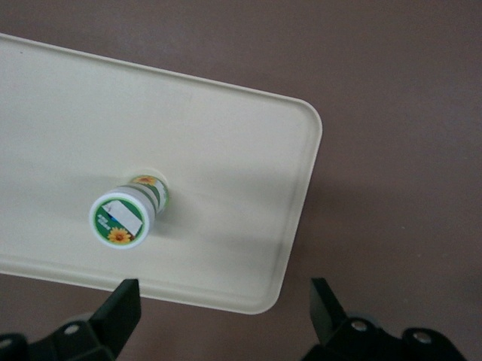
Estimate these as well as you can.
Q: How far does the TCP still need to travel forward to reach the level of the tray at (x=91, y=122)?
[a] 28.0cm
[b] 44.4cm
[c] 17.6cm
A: [c] 17.6cm
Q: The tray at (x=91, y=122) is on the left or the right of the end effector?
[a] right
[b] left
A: [b] left
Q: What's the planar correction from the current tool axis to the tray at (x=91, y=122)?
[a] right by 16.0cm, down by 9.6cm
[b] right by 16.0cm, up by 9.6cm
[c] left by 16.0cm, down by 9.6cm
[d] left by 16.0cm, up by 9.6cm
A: [d] left by 16.0cm, up by 9.6cm
